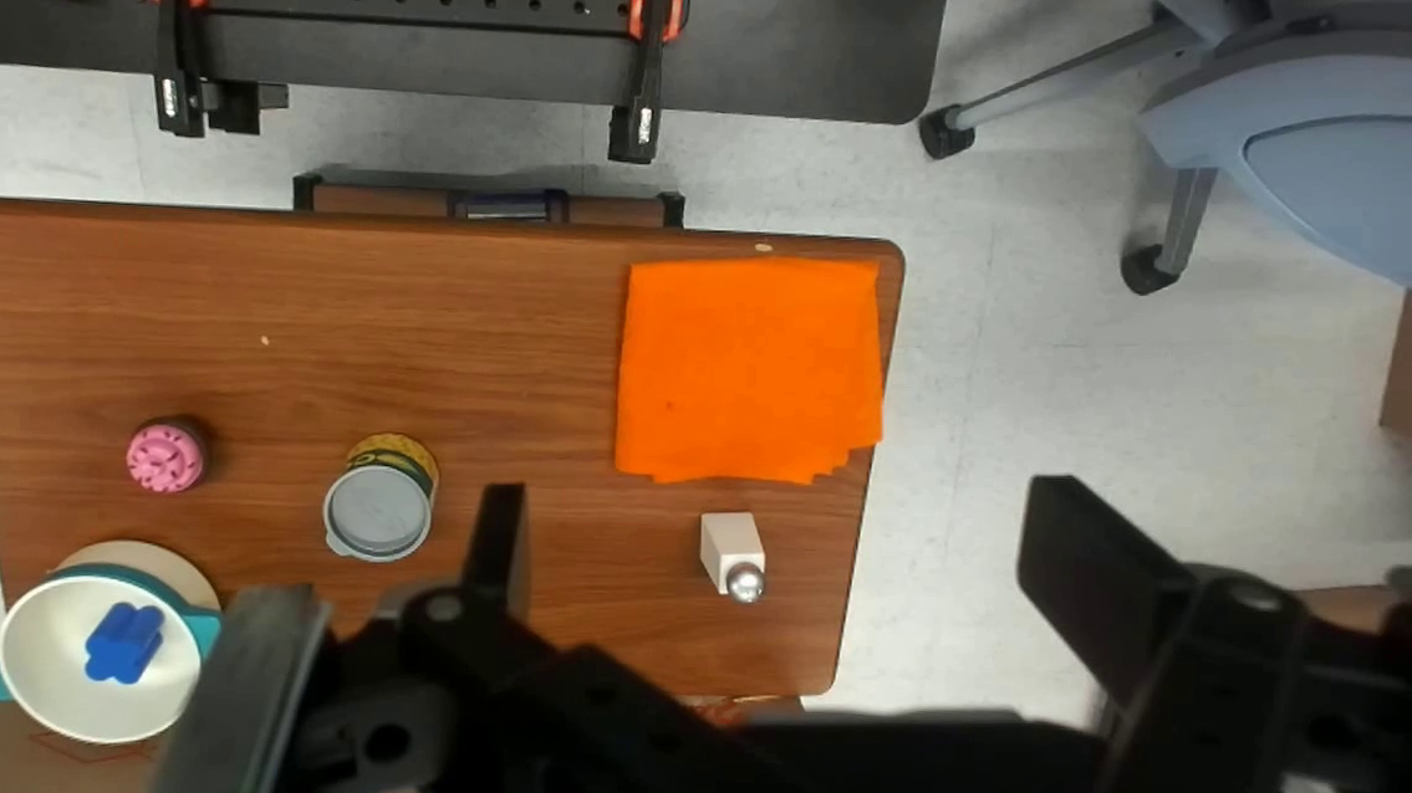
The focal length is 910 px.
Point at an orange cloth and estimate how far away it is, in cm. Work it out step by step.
Position in the image: (750, 344)
Endpoints: (620, 368), (880, 372)
Apparent span = √((880 - 620)² + (372 - 368)²) = 260 px
Actual span ≈ 17.5 cm
Distance from the camera = focal length × actual span / apparent span = 910 × 17.5 / 260 = 61.2 cm
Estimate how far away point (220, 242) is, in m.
0.55
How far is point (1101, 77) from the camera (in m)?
1.00
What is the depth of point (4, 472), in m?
0.59
